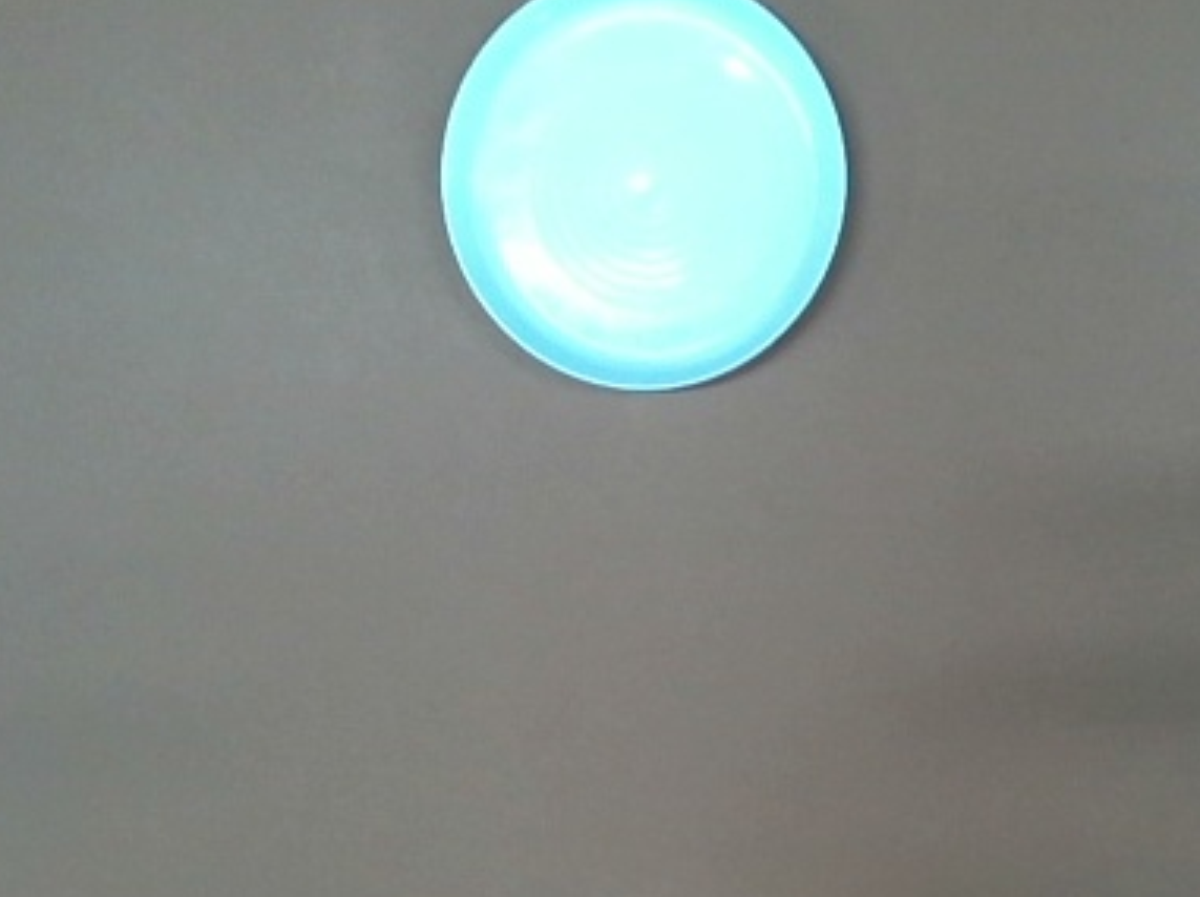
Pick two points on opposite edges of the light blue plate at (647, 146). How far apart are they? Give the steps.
Actual span ≈ 18.5 cm
Opposite edges: (442, 177), (845, 177)
Apparent span = 845 - 442 = 403 px
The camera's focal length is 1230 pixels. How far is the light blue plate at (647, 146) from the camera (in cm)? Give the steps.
Depth = focal length × actual span / apparent span = 1230 × 18.5 / 403 = 56.5 cm
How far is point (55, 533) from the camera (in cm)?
61.6
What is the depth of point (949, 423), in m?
0.584
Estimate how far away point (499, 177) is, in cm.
56.6
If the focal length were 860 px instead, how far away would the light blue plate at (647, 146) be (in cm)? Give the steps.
Depth = focal length × actual span / apparent span = 860 × 18.5 / 403 = 39.5 cm
